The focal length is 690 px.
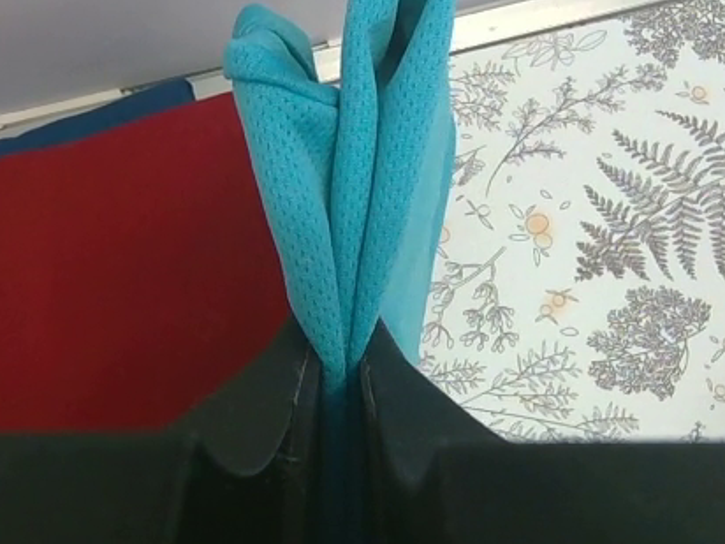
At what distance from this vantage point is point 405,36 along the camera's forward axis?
0.351 feet

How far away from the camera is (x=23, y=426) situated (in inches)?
13.47

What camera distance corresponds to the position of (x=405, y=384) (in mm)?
97

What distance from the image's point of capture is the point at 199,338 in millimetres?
341

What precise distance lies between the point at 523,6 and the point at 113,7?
23.4 centimetres

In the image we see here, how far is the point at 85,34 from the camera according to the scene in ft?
1.062

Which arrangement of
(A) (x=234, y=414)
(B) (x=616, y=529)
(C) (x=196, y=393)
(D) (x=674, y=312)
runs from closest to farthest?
1. (B) (x=616, y=529)
2. (A) (x=234, y=414)
3. (C) (x=196, y=393)
4. (D) (x=674, y=312)

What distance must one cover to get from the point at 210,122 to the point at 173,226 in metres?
0.058

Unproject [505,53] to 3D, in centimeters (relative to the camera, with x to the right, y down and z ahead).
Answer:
(8.4, -12.7, 39.8)

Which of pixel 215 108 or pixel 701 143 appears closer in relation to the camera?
pixel 215 108

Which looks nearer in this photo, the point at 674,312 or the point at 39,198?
the point at 39,198

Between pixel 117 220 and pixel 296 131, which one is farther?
pixel 117 220

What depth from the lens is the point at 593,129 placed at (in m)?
0.393

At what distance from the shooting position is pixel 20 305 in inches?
13.76

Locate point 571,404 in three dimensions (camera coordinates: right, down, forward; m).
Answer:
(0.111, 0.070, 0.374)

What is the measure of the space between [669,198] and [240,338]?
0.249 m

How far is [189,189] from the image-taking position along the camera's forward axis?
354 millimetres

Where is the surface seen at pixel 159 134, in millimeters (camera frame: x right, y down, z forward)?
(-108, -73, 359)

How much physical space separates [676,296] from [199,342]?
25.6cm

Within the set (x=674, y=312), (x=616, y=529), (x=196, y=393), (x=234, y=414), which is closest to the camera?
(x=616, y=529)

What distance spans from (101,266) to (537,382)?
237 millimetres

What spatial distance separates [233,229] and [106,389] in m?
0.102

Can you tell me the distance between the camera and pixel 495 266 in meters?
0.382
